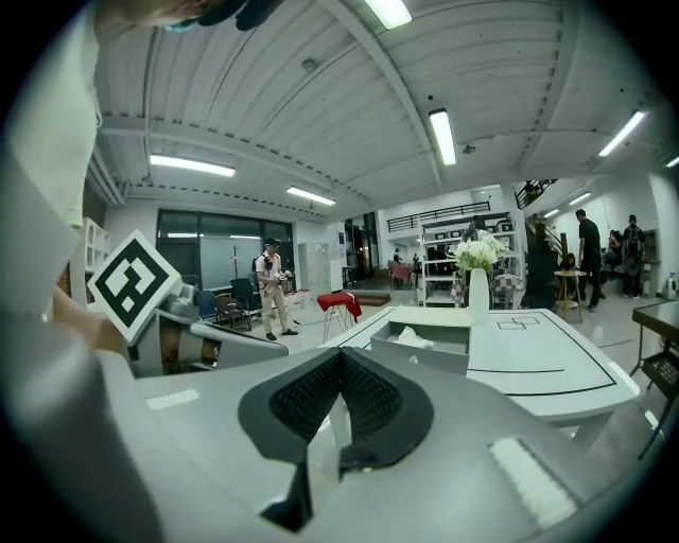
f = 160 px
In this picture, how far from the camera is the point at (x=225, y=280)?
3.26 m
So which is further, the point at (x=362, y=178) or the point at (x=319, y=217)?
the point at (x=319, y=217)
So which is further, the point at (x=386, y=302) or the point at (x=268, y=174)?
the point at (x=386, y=302)
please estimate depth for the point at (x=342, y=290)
5.19 m
